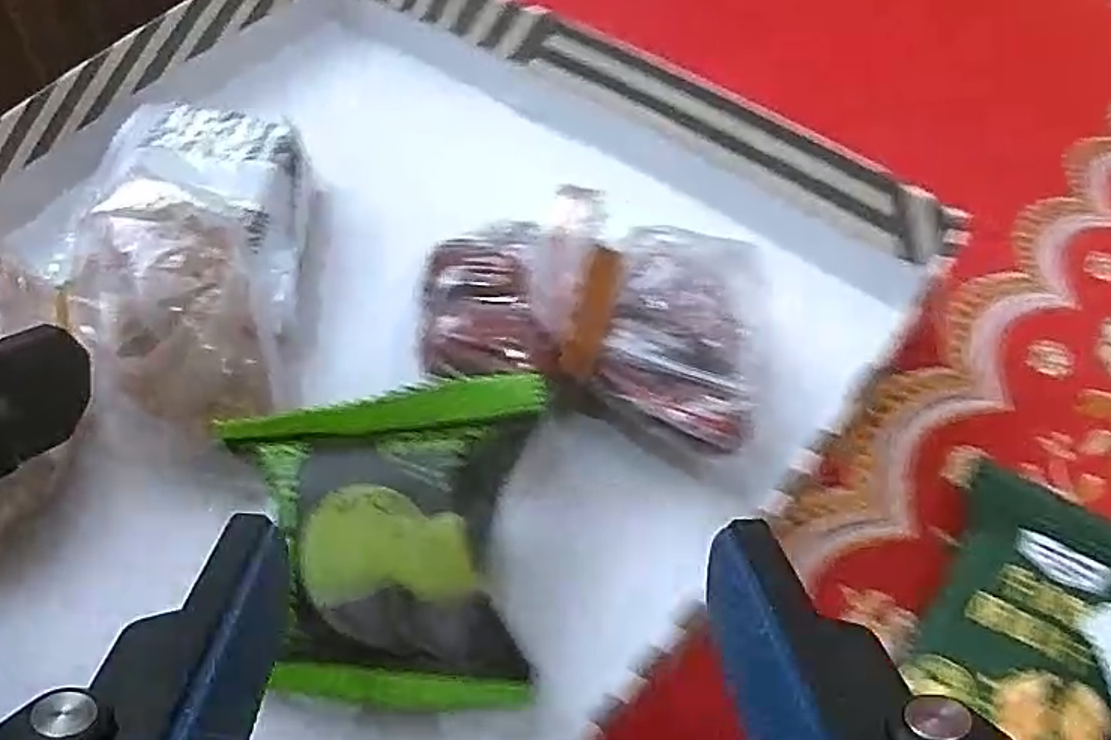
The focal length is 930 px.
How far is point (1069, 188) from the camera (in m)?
0.242
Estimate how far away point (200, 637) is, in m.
0.092
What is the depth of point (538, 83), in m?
0.254
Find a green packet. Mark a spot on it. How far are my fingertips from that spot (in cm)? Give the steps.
Where the fingertips would meet: pixel (502, 576), depth ≈ 12.9 cm
Green packet: pixel (385, 493), depth ≈ 15.5 cm
Forward = object depth - fingertip depth = 15.5 - 12.9 = 2.6 cm
Right of the fingertips ≈ -2.0 cm
Down from the fingertips ≈ -0.7 cm
Distance = √(forward² + right² + down²) = √(2.6² + (-2.0)² + (-0.7)²) = 3.4 cm
